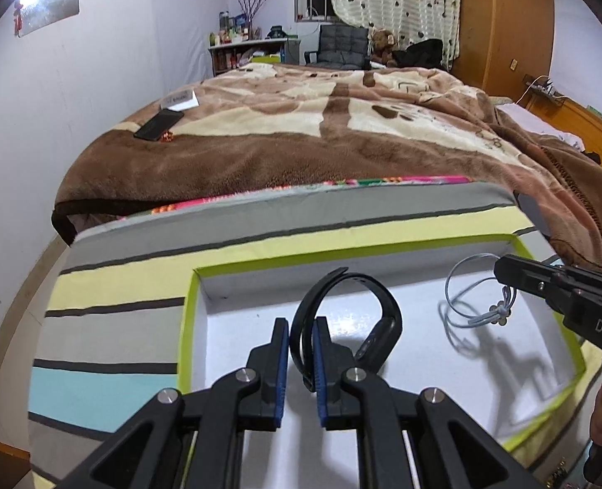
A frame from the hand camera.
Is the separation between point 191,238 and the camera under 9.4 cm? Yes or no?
No

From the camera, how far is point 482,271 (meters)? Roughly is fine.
0.19 m

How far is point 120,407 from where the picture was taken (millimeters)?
110 mm

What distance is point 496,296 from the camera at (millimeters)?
170 mm

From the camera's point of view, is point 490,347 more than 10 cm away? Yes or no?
Yes

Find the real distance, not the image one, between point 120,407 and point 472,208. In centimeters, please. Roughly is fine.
39 cm

